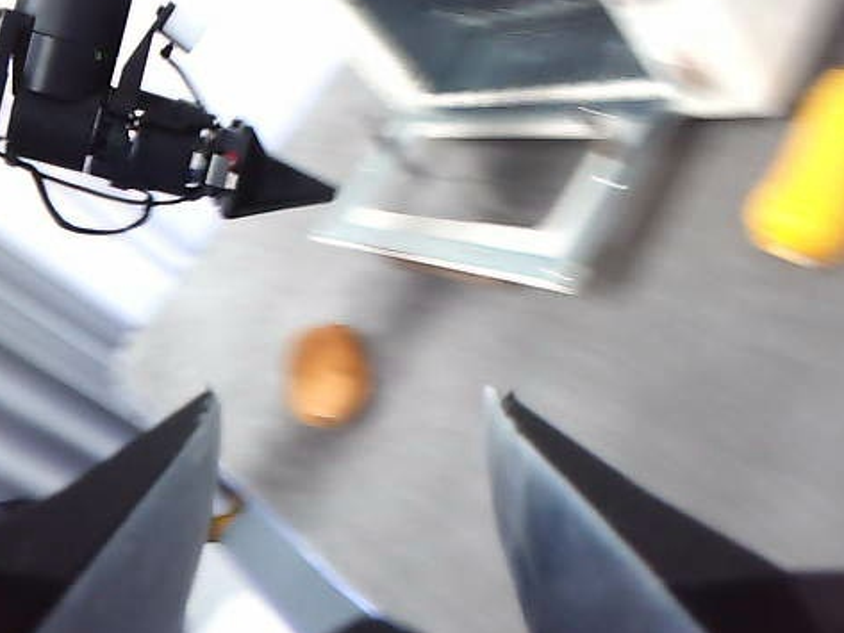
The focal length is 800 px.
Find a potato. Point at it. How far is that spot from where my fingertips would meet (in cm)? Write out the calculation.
Where the fingertips would meet: at (363, 409), depth ≈ 13.4 cm
Potato: at (329, 373), depth ≈ 58.9 cm
Forward = object depth - fingertip depth = 58.9 - 13.4 = 45.5 cm
Right of the fingertips ≈ -2.5 cm
Down from the fingertips ≈ 6.2 cm
Straight-line distance = √(forward² + right² + down²) = √(45.5² + (-2.5)² + 6.2²) = 46.0 cm
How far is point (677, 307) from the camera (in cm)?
48.9
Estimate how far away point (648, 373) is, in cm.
47.3
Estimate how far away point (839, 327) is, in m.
0.417
